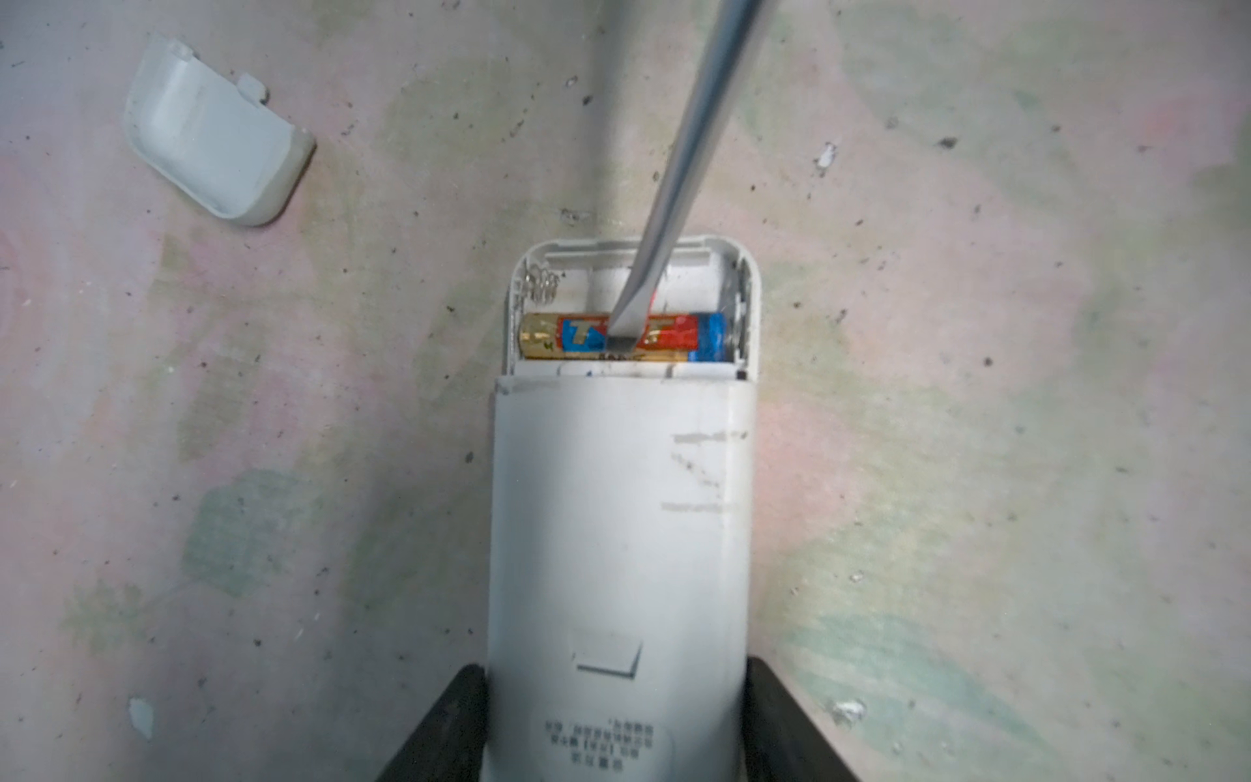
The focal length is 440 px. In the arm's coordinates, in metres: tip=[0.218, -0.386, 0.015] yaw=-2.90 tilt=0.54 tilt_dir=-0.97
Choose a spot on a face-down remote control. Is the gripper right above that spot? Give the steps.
Face-down remote control: at (619, 515)
Where the gripper would land: (604, 681)
Gap right in the image ≈ 0.005 m
Gap up in the image ≈ 0.035 m
Image right, in the arm's axes = (cos(yaw), sin(yaw)) = (cos(-2.90), sin(-2.90)) = (-0.971, -0.239)
Image up, in the arm's axes = (-sin(yaw), cos(yaw)) = (0.239, -0.971)
Move = gap right × image right + gap up × image up = 0.005 × (-0.971, -0.239) + 0.035 × (0.239, -0.971) = (0.004, -0.035) m
Target = tip + move = (0.218, -0.386) + (0.004, -0.035) = (0.222, -0.421) m
Distance to move = √(0.004² + (-0.035)²) = 0.035 m
Lined up (within 0.02 m)? 0.035 ≥ 0.02, so no
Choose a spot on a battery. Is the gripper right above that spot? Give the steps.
Battery: at (676, 334)
Where the gripper would land: (604, 681)
Gap right in the image ≈ 0.017 m
Gap up in the image ≈ 0.067 m
Image right, in the arm's axes = (cos(yaw), sin(yaw)) = (cos(-2.90), sin(-2.90)) = (-0.971, -0.239)
Image up, in the arm's axes = (-sin(yaw), cos(yaw)) = (0.239, -0.971)
Move = gap right × image right + gap up × image up = 0.017 × (-0.971, -0.239) + 0.067 × (0.239, -0.971) = (0.000, -0.069) m
Target = tip + move = (0.218, -0.386) + (0.000, -0.069) = (0.218, -0.455) m
Distance to move = √(0.000² + (-0.069)²) = 0.069 m
Lined up (within 0.02 m)? 0.069 ≥ 0.02, so no
